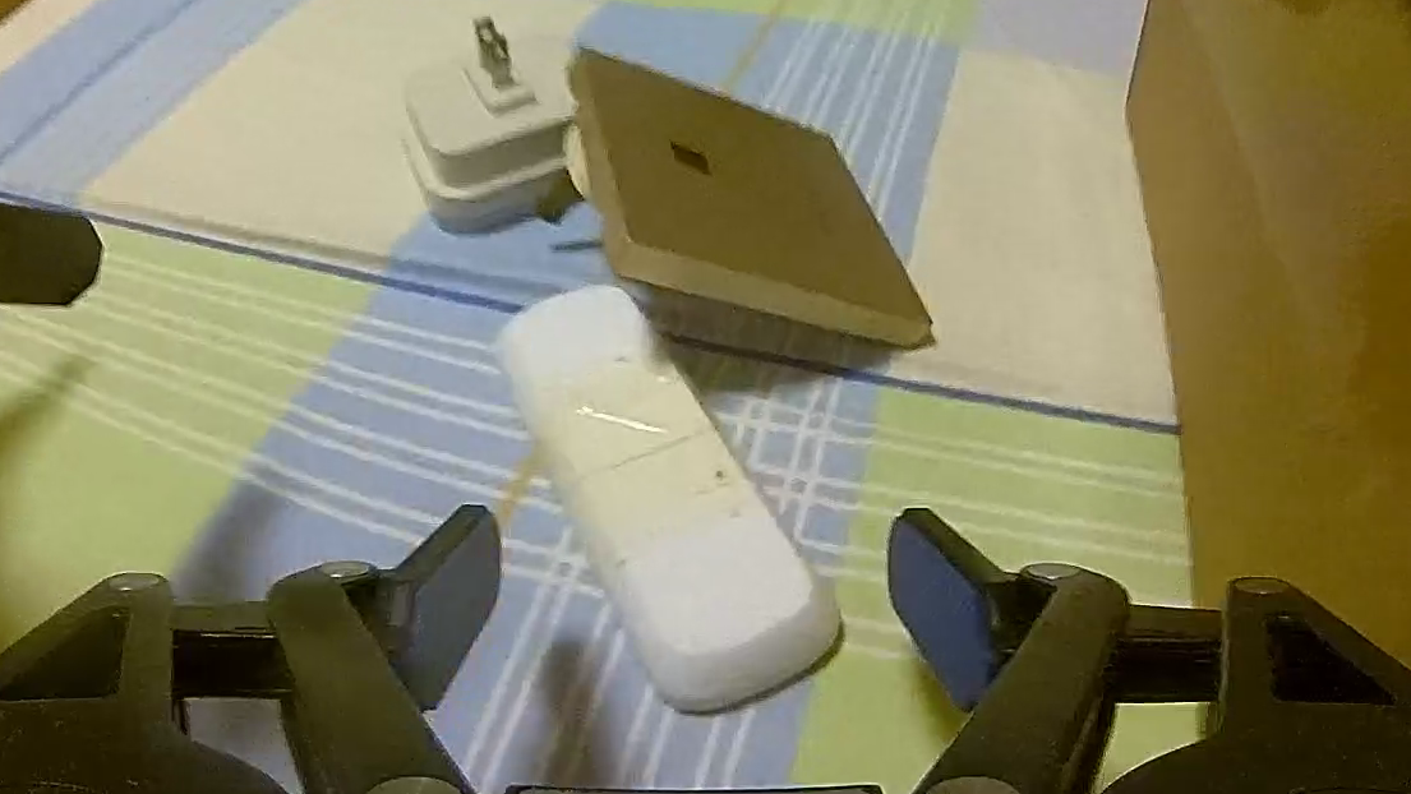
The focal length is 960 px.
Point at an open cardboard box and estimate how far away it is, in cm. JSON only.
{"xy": [1398, 232], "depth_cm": 11.1}
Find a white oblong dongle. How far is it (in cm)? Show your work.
Position in the image: (664, 494)
Endpoints: (578, 540), (733, 454)
Size in pixels = √((733 − 578)² + (540 − 454)²) = 177 px
Actual size ≈ 3.8 cm
Distance = focal length × actual size / size in pixels = 960 × 3.8 / 177 = 20.6 cm
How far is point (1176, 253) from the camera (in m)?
0.238
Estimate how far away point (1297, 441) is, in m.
0.143
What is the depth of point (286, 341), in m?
0.253
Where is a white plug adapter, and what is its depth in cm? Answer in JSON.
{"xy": [485, 149], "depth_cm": 27.0}
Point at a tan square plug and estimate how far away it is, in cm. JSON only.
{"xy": [741, 213], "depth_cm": 23.3}
